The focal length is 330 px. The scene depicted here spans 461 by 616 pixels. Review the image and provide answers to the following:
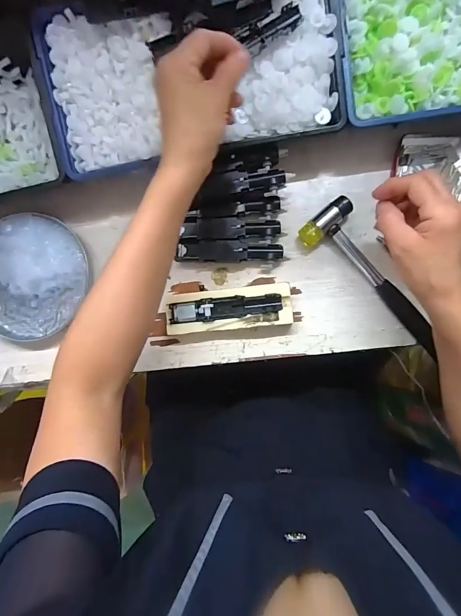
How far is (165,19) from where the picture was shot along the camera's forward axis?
0.32 m

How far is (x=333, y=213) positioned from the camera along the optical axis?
0.36 meters

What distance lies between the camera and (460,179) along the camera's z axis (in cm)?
37.3

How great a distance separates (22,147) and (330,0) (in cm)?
35.2

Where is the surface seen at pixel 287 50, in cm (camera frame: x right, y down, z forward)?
(5.5, -24.7, 32.2)

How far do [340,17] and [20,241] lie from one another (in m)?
0.40

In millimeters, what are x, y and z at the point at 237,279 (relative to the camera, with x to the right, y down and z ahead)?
(9, -33, 385)

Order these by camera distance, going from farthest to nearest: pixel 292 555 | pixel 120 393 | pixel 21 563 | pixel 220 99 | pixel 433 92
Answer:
pixel 433 92 → pixel 120 393 → pixel 220 99 → pixel 292 555 → pixel 21 563

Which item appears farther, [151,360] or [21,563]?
[151,360]

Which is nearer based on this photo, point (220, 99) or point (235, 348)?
point (220, 99)

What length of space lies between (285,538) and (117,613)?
0.363 feet

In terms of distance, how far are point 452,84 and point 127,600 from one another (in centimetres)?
49.0

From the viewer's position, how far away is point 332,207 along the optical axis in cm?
36.2

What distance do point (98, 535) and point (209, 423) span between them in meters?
0.25

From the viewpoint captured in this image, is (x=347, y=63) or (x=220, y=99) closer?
(x=220, y=99)

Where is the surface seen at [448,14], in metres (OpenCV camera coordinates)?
(0.207, -0.278, 0.319)

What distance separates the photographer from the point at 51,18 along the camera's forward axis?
12.74 inches

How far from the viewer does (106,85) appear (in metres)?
0.33

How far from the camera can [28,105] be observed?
1.220 ft

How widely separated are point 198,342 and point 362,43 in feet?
1.13

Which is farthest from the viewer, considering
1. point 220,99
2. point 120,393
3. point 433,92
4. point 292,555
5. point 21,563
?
point 433,92

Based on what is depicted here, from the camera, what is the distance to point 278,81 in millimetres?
325

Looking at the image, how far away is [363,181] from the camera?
38.0 cm
